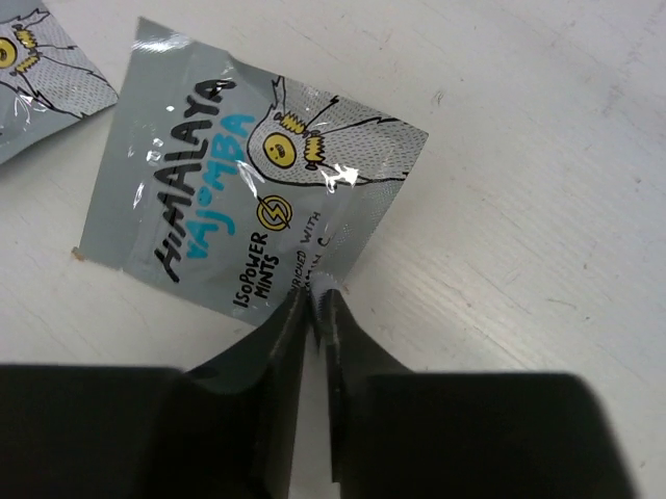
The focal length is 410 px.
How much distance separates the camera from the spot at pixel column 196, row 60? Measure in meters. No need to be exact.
Close to 0.15 meters.
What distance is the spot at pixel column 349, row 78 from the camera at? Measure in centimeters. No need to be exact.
Around 16 centimeters.
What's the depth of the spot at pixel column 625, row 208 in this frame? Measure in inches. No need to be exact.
The spot at pixel column 625, row 208 sits about 6 inches away.
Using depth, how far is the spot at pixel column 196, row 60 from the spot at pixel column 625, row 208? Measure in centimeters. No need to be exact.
I get 16 centimeters.
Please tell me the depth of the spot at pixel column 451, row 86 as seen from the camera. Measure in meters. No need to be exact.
Somewhere near 0.15 meters.
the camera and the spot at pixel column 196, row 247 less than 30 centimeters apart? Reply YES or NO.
YES
